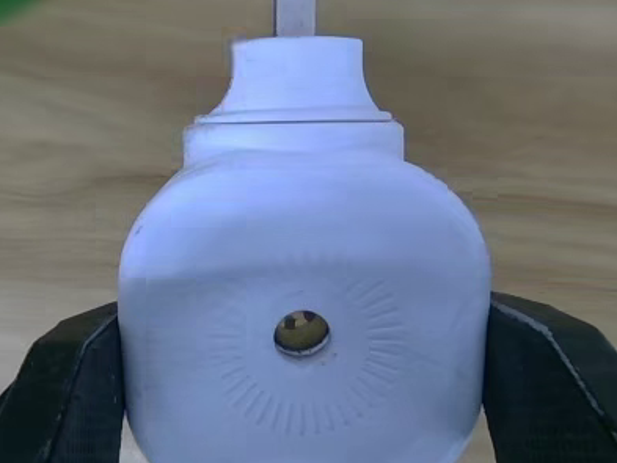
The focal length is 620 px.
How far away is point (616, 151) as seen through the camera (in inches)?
6.34

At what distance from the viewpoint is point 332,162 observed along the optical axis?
0.089m

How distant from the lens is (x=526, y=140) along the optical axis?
159 mm

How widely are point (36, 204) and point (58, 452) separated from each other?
10.7cm

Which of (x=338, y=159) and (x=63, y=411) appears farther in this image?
(x=338, y=159)

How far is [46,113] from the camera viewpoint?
0.152m

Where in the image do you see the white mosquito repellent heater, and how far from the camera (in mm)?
[300,333], 94 mm

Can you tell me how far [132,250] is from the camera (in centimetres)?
8.8

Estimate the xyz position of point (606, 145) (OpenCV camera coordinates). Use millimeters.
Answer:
(74, -21, 161)

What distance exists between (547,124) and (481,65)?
0.88 inches

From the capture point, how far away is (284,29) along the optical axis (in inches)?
3.96

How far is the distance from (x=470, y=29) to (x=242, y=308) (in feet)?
0.337

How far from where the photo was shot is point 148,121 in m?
0.154

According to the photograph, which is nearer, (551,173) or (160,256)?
(160,256)

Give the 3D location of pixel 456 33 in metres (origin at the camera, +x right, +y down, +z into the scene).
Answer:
(0.036, -0.048, 0.156)

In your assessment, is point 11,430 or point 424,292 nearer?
point 11,430

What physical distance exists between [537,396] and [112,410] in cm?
5.8

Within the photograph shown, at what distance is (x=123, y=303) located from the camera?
0.089 m
